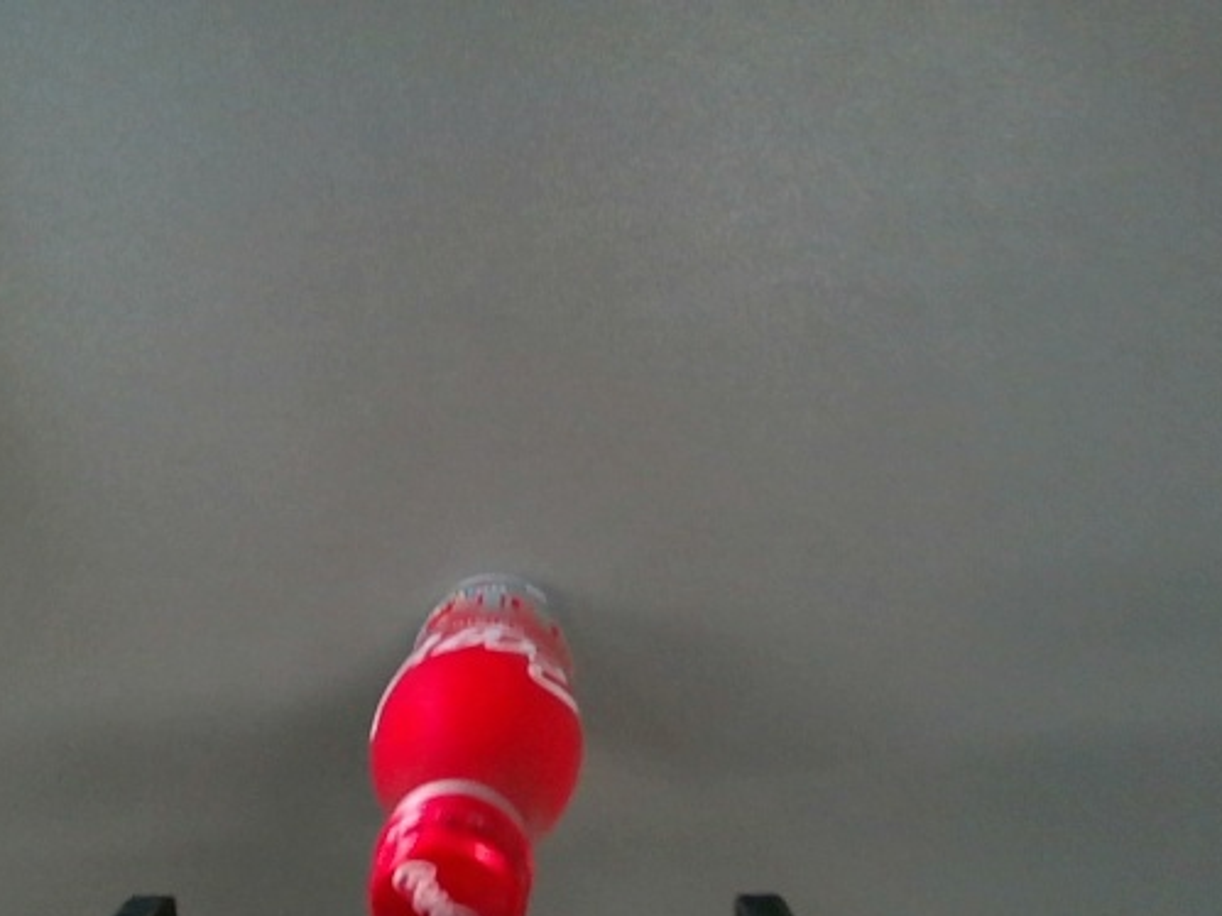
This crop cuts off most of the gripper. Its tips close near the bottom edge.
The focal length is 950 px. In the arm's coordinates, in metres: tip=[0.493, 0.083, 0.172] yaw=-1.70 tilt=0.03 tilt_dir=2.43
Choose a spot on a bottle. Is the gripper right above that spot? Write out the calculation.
Bottle: pixel (476, 735)
Where the gripper would land: (448, 903)
Gap right in the picture ≈ 0.003 m
Gap up in the picture ≈ 0.016 m
Picture right, in the arm's axes = (cos(yaw), sin(yaw)) = (cos(-1.70), sin(-1.70)) = (-0.129, -0.992)
Picture up, in the arm's axes = (-sin(yaw), cos(yaw)) = (0.992, -0.129)
Move = gap right * picture right + gap up * picture up = 0.003 * (-0.129, -0.992) + 0.016 * (0.992, -0.129) = (0.015, -0.005) m
Target = tip + move = (0.493, 0.083) + (0.015, -0.005) = (0.508, 0.078) m
Distance to move = sqrt(0.015^2 + (-0.005)^2) = 0.016 m
Lined up (within 0.02 m)? 0.016 < 0.02, so yes
